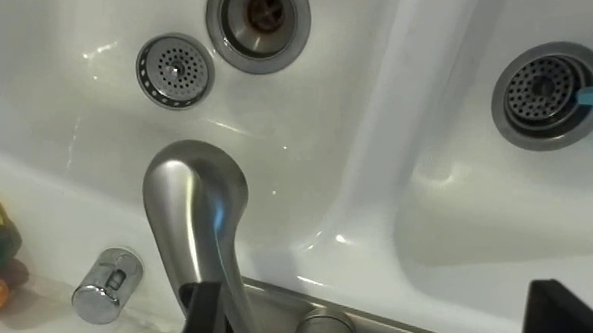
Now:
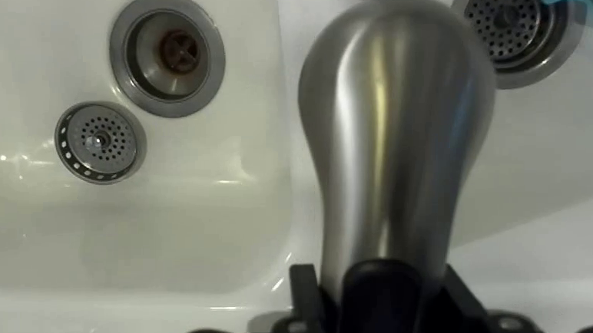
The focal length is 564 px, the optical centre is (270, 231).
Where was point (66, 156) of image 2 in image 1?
[141, 73]
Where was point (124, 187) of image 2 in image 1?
[181, 116]
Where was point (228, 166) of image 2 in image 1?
[275, 129]
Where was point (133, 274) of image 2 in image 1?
hidden
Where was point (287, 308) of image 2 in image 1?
[303, 273]
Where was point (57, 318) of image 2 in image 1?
[118, 224]
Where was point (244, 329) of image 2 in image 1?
[264, 279]
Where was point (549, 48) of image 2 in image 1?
[566, 128]
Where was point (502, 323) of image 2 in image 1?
on the gripper
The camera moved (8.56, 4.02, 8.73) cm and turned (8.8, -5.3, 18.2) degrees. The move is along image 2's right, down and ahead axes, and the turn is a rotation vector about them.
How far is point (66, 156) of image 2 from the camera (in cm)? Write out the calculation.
In image 1: (141, 73)
Lens distortion: small
Without the rotation = (141, 73) rotated by (-8.8, 5.3, -18.2) degrees = (169, 202)
Disparity in x = 169 - 66 = 103 px
Pixels from centre = 169 - 270 = -101 px
Depth = (focal length · move right - pixels from centre · move ahead) / disparity = (564 · 8.56 - (-101) · 8.73) / 103 = (4827.84 - (-881.73)) / 103 = 5709.57 / 103 = 55.4 cm
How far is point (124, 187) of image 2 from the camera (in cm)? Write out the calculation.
In image 1: (181, 116)
Lens distortion: small
Without the rotation = (181, 116) rotated by (-8.8, 5.3, -18.2) degrees = (217, 228)
Disparity in x = 217 - 124 = 93 px
Pixels from centre = 217 - 270 = -53 px
Depth = (focal length · move right - pixels from centre · move ahead) / disparity = (564 · 8.56 - (-53) · 8.73) / 93 = (4827.84 - (-462.69)) / 93 = 5290.53 / 93 = 56.9 cm
